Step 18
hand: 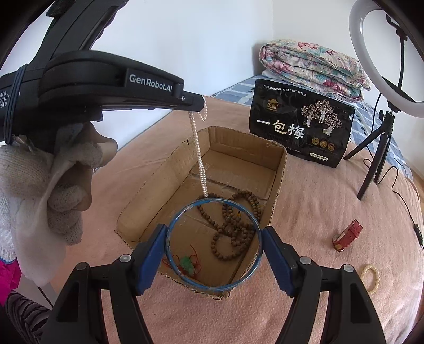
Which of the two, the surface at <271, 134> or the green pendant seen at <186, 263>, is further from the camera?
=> The surface at <271, 134>
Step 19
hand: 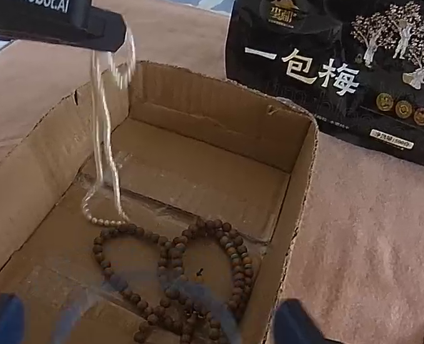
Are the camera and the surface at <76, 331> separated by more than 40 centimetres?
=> No
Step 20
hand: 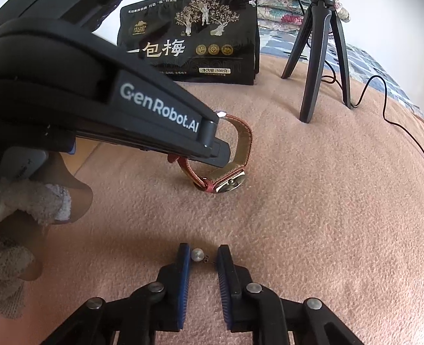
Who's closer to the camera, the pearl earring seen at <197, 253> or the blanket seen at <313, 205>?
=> The pearl earring
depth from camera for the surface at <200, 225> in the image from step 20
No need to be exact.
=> 13 centimetres
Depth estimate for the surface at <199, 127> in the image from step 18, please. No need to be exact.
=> 43 centimetres
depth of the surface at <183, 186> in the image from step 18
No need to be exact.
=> 30 centimetres
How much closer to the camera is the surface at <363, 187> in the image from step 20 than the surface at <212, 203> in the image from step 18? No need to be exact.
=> 12 centimetres
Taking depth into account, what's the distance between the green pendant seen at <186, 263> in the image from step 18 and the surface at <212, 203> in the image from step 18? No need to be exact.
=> 11 centimetres
